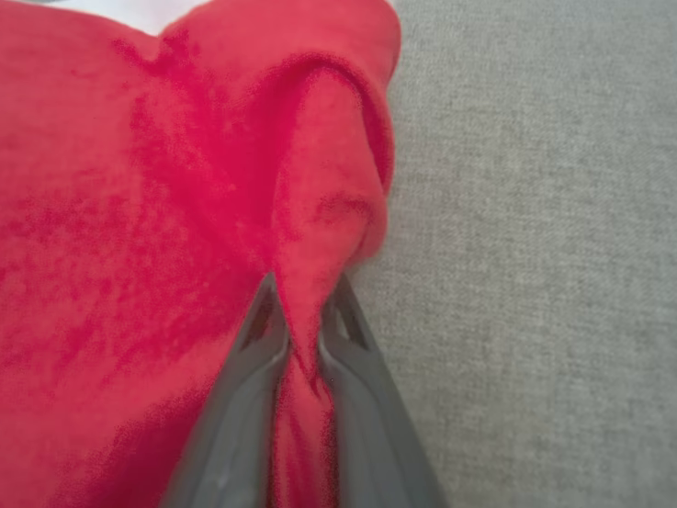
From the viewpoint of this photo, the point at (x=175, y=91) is 13 centimeters away.
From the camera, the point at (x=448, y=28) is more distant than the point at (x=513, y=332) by 7 centimeters.
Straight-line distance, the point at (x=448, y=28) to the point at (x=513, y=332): 12 centimeters.
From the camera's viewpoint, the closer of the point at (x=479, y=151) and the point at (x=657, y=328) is the point at (x=657, y=328).
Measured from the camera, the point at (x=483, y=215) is 12 centimeters away.
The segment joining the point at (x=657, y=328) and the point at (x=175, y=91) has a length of 14 centimeters.
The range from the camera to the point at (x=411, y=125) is 14 centimeters.
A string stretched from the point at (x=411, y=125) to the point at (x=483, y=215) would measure 4 centimeters.
